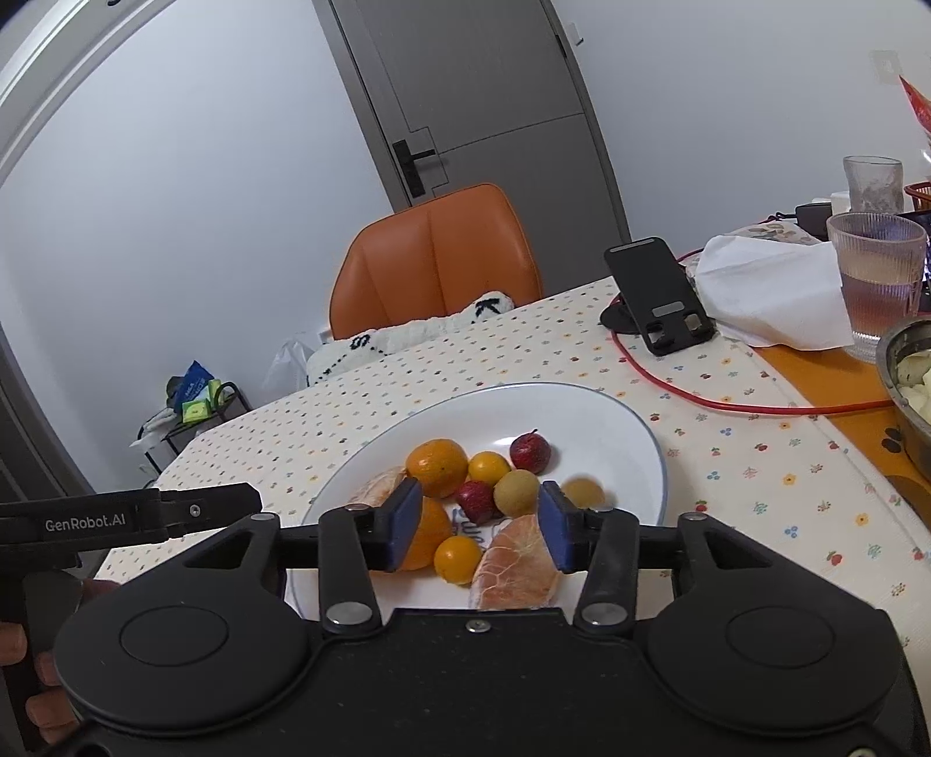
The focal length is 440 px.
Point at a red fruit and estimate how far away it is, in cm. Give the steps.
Pixel: (476, 499)
Opposite edges: (470, 481), (483, 524)
Size in pixels = sqrt((483 - 470)^2 + (524 - 481)^2) = 45 px
Real size: about 2.5 cm
Distance = focal length * real size / size in pixels = 440 * 2.5 / 45 = 24.4 cm
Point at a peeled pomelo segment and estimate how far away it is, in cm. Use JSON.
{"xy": [518, 562], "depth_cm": 18.6}
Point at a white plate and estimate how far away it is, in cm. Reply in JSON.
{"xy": [635, 431], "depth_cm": 21.6}
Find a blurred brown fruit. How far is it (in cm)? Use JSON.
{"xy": [583, 492], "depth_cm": 20.9}
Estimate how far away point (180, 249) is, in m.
1.522
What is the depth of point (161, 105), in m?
1.206
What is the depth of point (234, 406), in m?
1.773
